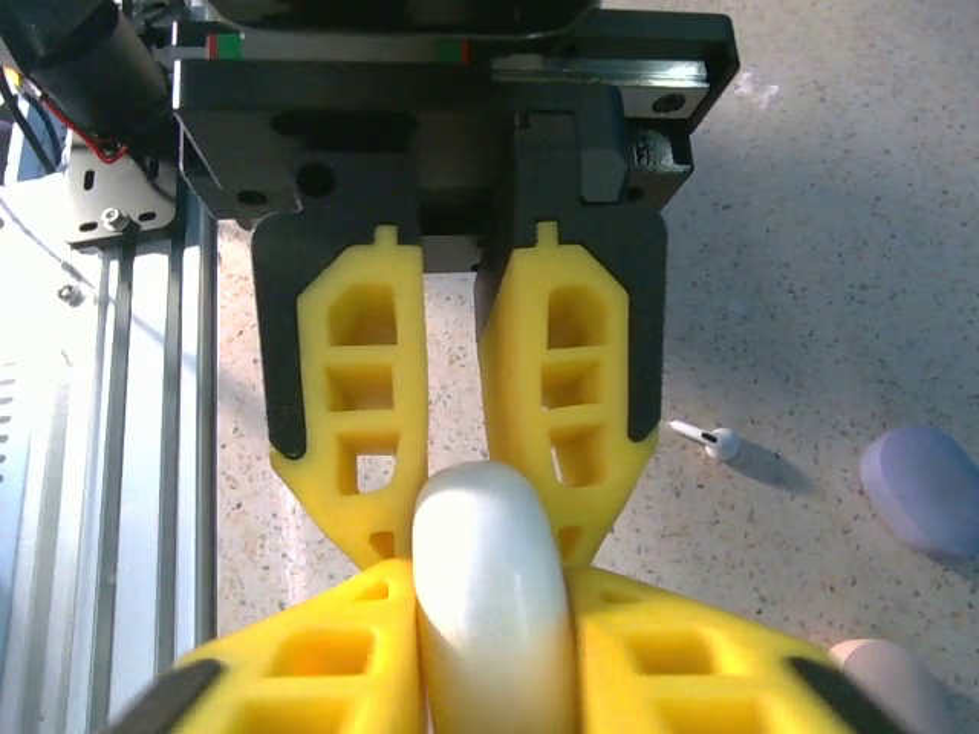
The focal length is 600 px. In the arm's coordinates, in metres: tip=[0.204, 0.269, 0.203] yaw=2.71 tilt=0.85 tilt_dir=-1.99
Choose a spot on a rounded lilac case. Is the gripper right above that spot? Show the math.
Rounded lilac case: at (926, 487)
Where the gripper would land: (500, 595)
Gap right in the image ≈ 0.182 m
Gap up in the image ≈ 0.047 m
Image right, in the arm's axes = (cos(yaw), sin(yaw)) = (cos(2.71), sin(2.71)) = (-0.908, 0.418)
Image up, in the arm's axes = (-sin(yaw), cos(yaw)) = (-0.418, -0.908)
Move = gap right × image right + gap up × image up = 0.182 × (-0.908, 0.418) + 0.047 × (-0.418, -0.908) = (-0.185, 0.033) m
New position = tip + move = (0.204, 0.269) + (-0.185, 0.033) = (0.019, 0.302) m
Length of the move = √((-0.185)² + 0.033²) = 0.188 m
Lined up (within 0.02 m)? 0.188 ≥ 0.02, so no
